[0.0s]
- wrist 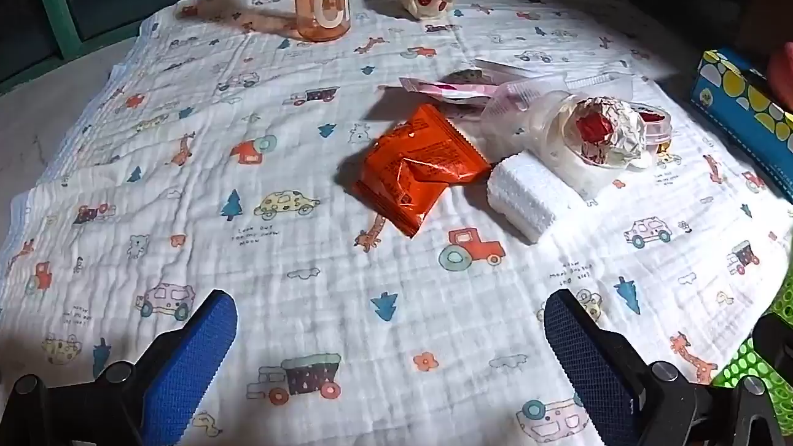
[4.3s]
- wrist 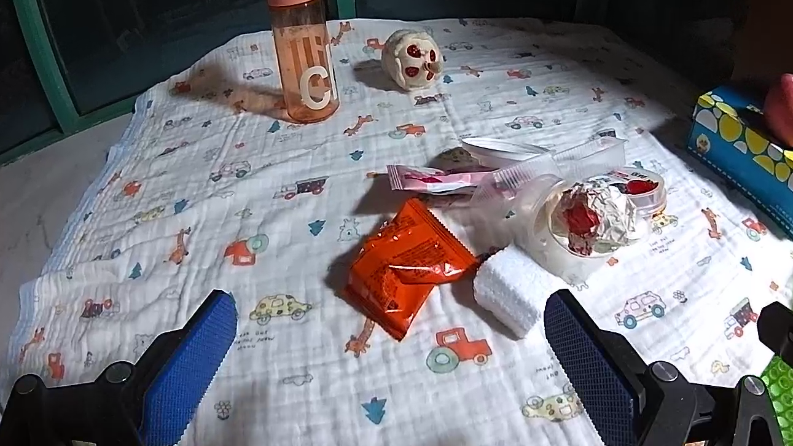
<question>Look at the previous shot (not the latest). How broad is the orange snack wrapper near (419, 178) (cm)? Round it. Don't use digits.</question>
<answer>Six centimetres</answer>
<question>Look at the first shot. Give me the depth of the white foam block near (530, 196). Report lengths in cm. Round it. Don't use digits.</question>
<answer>Twenty-five centimetres</answer>
